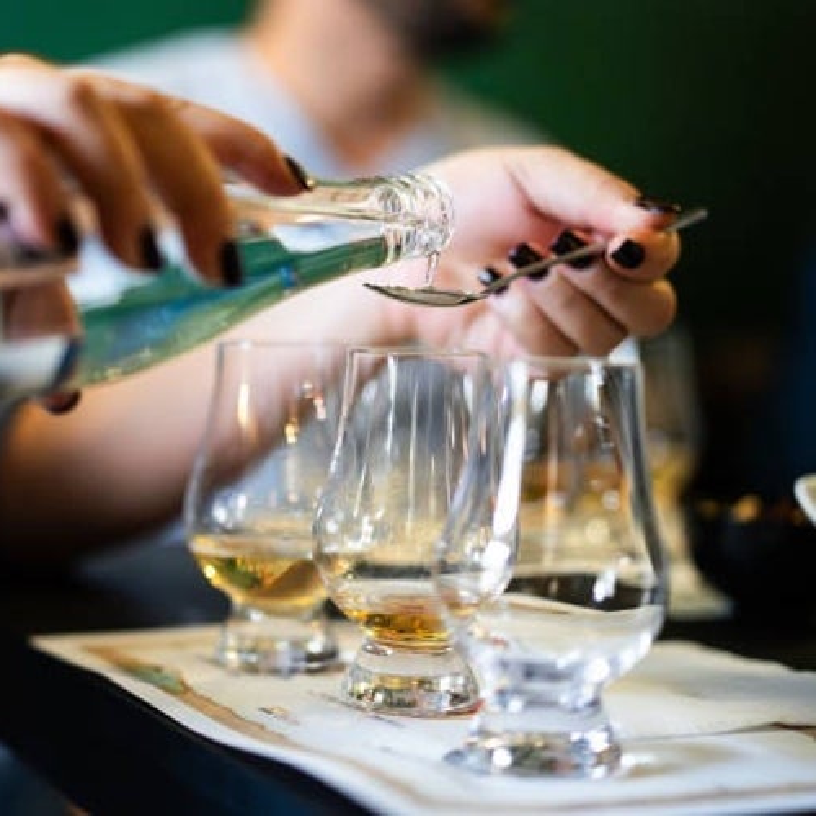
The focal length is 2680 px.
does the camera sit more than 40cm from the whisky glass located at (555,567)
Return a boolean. true
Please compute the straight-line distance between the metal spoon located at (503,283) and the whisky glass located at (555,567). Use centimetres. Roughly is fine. about 15cm
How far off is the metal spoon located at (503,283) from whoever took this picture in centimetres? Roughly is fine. about 91cm
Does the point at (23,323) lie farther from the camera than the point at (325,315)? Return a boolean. false
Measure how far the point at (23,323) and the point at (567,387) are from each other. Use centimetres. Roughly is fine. about 19cm
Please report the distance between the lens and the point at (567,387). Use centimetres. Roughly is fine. about 83cm
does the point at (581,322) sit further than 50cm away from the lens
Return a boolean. true
